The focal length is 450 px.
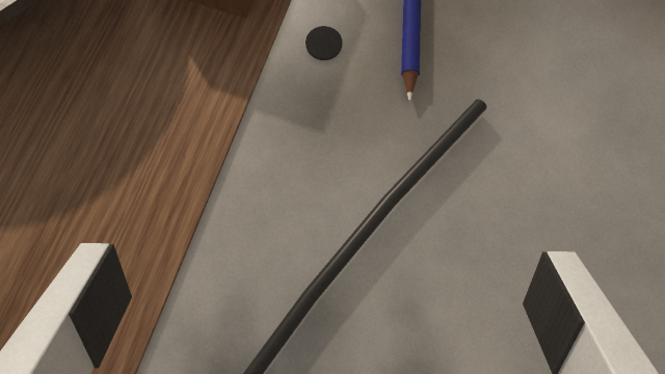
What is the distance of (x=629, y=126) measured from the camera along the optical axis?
21.7 cm

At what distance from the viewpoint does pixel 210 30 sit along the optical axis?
22.2cm

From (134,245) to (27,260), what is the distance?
0.146 feet

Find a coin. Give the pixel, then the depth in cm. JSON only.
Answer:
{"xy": [323, 43], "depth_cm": 22.2}

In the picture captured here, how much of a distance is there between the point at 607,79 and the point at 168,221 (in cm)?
21.8

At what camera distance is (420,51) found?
0.737ft

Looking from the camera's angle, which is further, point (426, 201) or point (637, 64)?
point (637, 64)

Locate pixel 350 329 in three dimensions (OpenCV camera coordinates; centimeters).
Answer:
(0.8, 6.0, 19.0)

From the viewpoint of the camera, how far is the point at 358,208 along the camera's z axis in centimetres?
20.4

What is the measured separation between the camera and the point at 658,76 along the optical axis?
22.4 centimetres

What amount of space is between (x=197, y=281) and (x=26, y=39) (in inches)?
5.68

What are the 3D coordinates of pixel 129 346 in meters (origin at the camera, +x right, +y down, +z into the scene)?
(-0.082, 0.065, 0.184)

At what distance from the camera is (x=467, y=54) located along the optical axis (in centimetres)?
22.5

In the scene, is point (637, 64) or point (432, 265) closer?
point (432, 265)

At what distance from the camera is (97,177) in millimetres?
202

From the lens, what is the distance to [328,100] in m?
0.217

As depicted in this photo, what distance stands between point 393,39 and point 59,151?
164 mm
